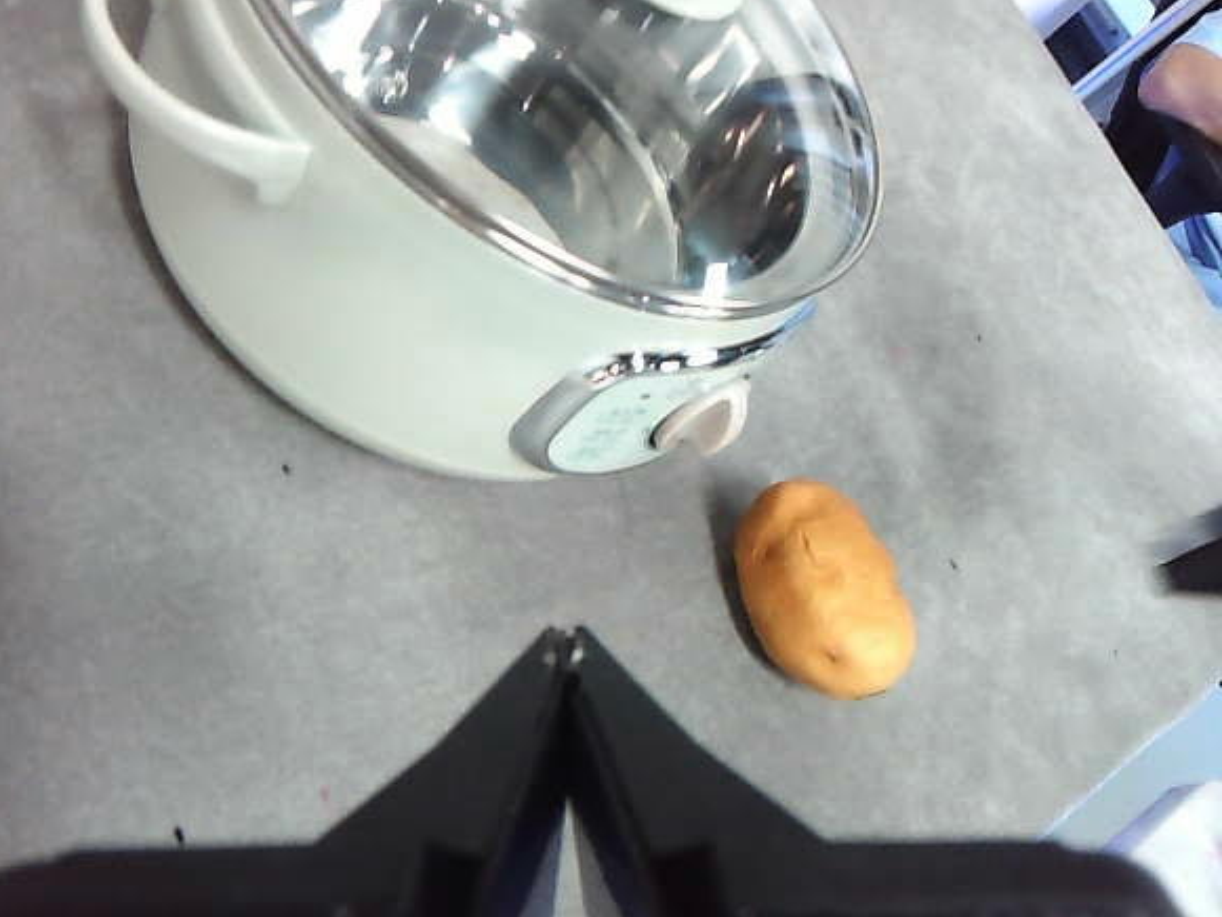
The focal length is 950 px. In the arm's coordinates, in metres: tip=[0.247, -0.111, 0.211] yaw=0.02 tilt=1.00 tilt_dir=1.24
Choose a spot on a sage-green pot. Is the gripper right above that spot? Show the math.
Sage-green pot: pixel (402, 316)
Spot straight below the gripper: (241, 904)
Error right in the picture ~ 0.000 m
Error up in the picture ~ 0.142 m
Picture right, in the arm's axes = (cos(yaw), sin(yaw)) = (cos(0.02), sin(0.02)) = (1.000, 0.020)
Picture up, in the arm's axes = (-sin(yaw), cos(yaw)) = (-0.020, 1.000)
Move = error right * picture right + error up * picture up = 0.000 * (1.000, 0.020) + 0.142 * (-0.020, 1.000) = (-0.003, 0.142) m
Goal = tip + move = (0.247, -0.111) + (-0.003, 0.142) = (0.244, 0.031) m
Length of the move = sqrt((-0.003)**2 + 0.142**2) = 0.142 m
Lined up (within 0.02 m)? 0.142 >= 0.02, so no
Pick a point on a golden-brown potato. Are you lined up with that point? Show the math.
Golden-brown potato: pixel (825, 585)
Spot straight below the gripper: (241, 904)
Error right in the picture ~ 0.198 m
Error up in the picture ~ 0.122 m
Picture right, in the arm's axes = (cos(yaw), sin(yaw)) = (cos(0.02), sin(0.02)) = (1.000, 0.020)
Picture up, in the arm's axes = (-sin(yaw), cos(yaw)) = (-0.020, 1.000)
Move = error right * picture right + error up * picture up = 0.198 * (1.000, 0.020) + 0.122 * (-0.020, 1.000) = (0.196, 0.126) m
Goal = tip + move = (0.247, -0.111) + (0.196, 0.126) = (0.443, 0.015) m
Length of the move = sqrt(0.196**2 + 0.126**2) = 0.233 m
Lined up (within 0.02 m)? 0.233 >= 0.02, so no
